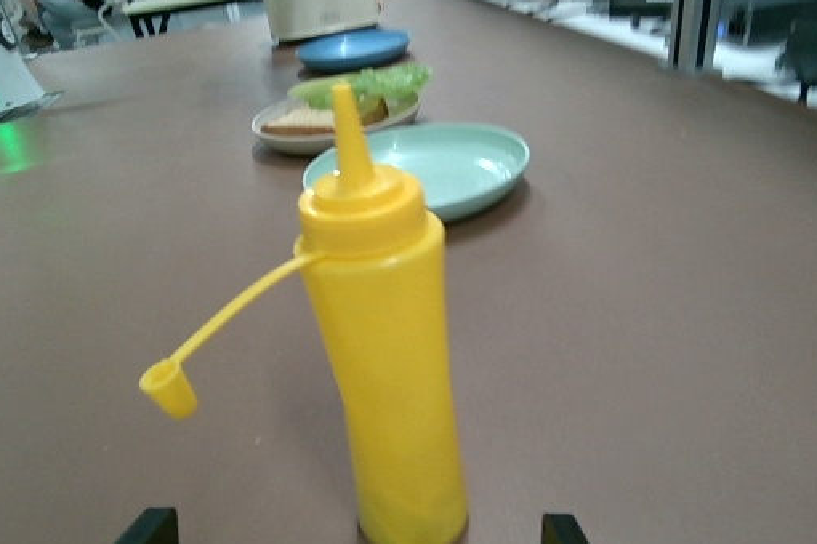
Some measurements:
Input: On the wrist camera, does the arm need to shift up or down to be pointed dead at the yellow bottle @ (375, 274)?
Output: Up.
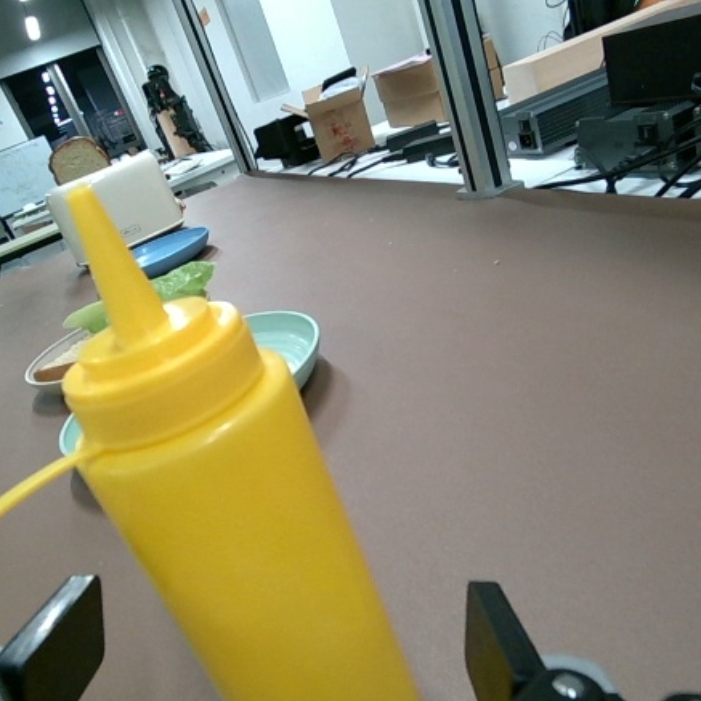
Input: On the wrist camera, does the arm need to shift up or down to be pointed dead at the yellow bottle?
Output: Up.
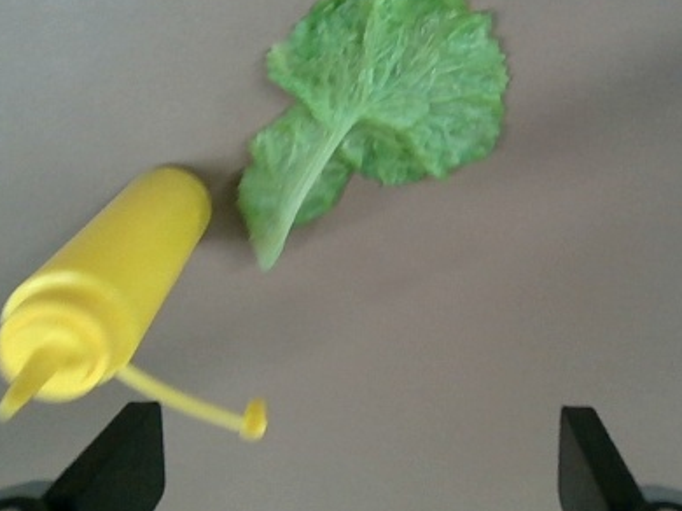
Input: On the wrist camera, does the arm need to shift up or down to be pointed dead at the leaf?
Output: Up.
